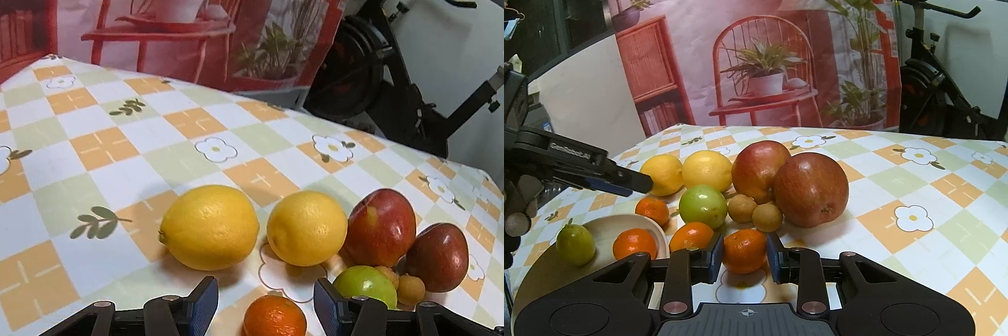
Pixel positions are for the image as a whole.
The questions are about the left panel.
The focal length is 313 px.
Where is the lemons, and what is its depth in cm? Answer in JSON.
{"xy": [210, 227], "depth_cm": 18.3}
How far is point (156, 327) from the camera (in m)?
0.083
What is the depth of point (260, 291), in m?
0.214
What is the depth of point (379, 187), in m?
0.354
